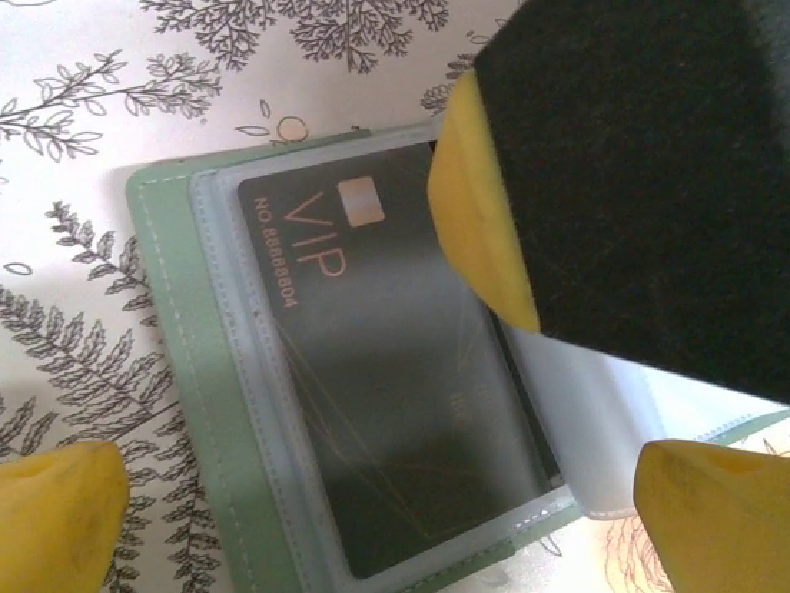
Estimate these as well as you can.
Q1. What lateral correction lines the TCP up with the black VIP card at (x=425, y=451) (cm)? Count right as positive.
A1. 0.5

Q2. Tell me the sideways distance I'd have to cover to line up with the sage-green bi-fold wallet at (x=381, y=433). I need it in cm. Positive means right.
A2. -0.4

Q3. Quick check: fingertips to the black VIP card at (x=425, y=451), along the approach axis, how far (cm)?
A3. 2.0

